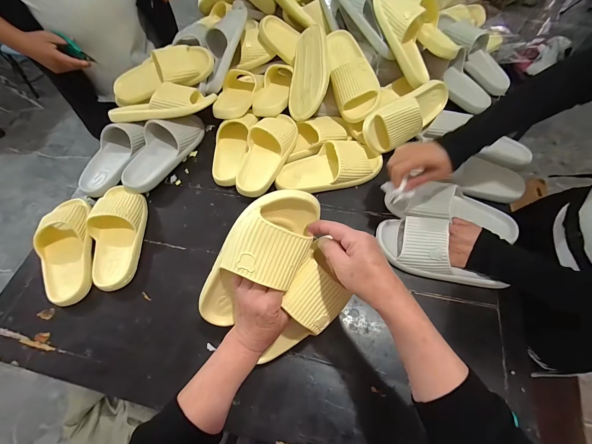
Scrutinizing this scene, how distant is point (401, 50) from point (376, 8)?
116mm

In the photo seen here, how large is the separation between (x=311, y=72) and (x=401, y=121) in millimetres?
251

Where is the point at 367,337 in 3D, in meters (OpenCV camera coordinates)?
(0.128, 0.207, 0.484)

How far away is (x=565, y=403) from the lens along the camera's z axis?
78.9 centimetres

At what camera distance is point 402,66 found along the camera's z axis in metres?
0.67

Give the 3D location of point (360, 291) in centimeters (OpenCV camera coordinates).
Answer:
(6.8, 7.4, 28.9)

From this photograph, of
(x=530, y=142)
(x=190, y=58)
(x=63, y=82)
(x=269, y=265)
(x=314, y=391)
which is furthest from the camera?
(x=530, y=142)

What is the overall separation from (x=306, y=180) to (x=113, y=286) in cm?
44.8

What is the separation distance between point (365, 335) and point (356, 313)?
4.0cm

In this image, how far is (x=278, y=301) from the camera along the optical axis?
1.138ft

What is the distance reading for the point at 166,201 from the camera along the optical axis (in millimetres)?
636

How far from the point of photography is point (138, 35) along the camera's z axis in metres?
0.89

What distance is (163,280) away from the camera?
0.55 meters

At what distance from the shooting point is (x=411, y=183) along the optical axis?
49.8cm

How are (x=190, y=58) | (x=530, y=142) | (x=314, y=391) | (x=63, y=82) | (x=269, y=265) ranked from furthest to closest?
1. (x=530, y=142)
2. (x=63, y=82)
3. (x=190, y=58)
4. (x=314, y=391)
5. (x=269, y=265)

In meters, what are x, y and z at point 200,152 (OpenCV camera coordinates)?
(-0.248, -0.181, 0.703)

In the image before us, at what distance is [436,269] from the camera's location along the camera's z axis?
0.50 metres

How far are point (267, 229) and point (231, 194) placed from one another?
0.33 metres

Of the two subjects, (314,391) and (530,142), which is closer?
(314,391)

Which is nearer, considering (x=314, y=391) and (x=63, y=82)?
(x=314, y=391)

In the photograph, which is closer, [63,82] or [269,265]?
[269,265]

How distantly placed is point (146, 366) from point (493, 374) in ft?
1.96

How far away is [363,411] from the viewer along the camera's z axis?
47.4 centimetres
